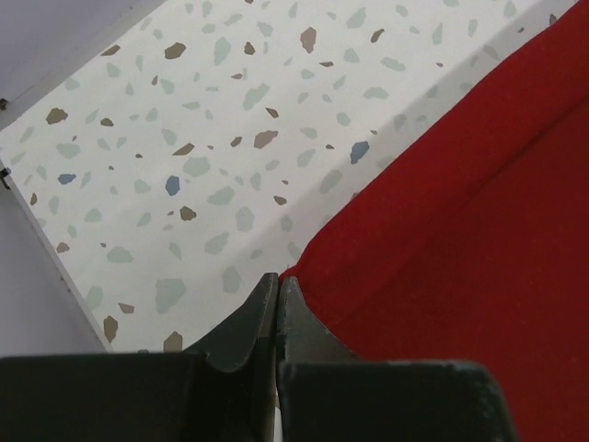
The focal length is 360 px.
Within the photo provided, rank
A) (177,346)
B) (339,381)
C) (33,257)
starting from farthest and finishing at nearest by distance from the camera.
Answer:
(33,257) > (177,346) > (339,381)

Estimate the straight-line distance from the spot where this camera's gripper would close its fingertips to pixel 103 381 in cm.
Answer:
11.7

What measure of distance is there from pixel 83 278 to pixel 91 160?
0.096 metres

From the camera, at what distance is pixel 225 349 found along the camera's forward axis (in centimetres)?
7.7

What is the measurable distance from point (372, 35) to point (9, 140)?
318 mm

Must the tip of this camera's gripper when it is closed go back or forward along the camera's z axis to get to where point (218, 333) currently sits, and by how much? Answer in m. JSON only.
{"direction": "back", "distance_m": 0.061}

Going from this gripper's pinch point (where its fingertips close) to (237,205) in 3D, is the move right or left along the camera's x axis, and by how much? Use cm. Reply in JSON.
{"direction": "left", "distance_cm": 3.9}

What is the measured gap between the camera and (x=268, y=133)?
277 mm

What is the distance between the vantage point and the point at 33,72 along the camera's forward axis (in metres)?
0.316

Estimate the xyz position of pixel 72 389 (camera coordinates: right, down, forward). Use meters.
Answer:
(-0.020, 0.015, 0.032)

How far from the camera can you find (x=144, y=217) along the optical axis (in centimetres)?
27.8

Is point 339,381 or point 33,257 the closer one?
point 339,381

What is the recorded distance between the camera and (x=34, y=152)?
11.85 inches

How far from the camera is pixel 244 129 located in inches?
11.05

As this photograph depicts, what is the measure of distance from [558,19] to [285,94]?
0.210 metres

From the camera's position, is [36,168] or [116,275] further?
[36,168]

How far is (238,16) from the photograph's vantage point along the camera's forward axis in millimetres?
299

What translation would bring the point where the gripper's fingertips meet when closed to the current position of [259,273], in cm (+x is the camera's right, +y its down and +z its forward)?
(-2.2, 1.2, 11.2)

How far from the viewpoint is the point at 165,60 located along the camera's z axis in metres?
0.300

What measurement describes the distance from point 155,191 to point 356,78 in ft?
0.590

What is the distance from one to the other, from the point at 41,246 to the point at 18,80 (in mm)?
152

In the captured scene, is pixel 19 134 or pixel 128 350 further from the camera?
pixel 19 134

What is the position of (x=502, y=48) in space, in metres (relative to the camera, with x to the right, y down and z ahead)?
(0.151, -0.131, 0.265)

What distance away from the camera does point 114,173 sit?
0.946 ft

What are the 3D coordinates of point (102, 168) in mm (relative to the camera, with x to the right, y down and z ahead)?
(-161, -46, 290)

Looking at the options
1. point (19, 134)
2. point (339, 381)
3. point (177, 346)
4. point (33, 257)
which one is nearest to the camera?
point (339, 381)

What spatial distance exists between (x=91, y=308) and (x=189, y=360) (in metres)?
0.284
